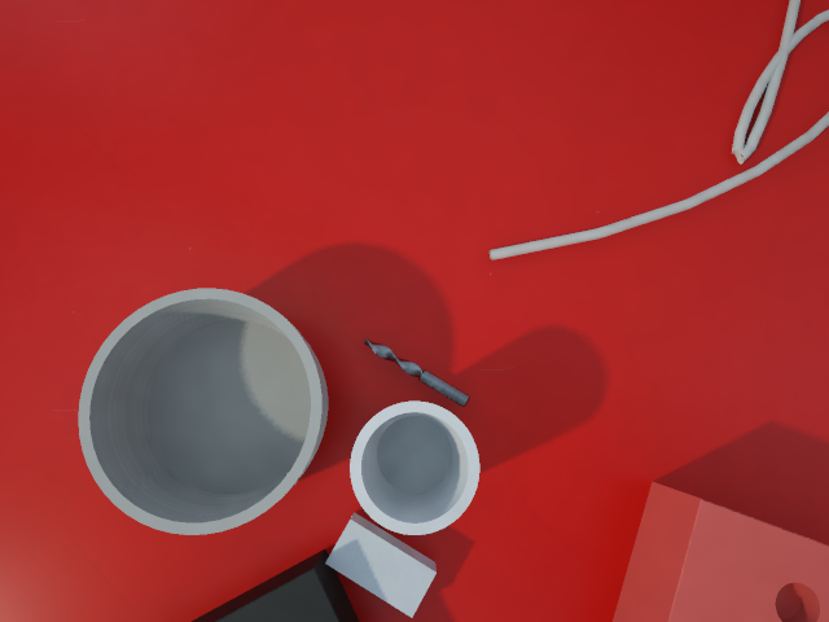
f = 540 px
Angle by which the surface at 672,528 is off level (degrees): 90
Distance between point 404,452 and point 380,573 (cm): 5.8
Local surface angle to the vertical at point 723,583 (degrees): 90
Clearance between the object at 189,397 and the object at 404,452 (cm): 1.7
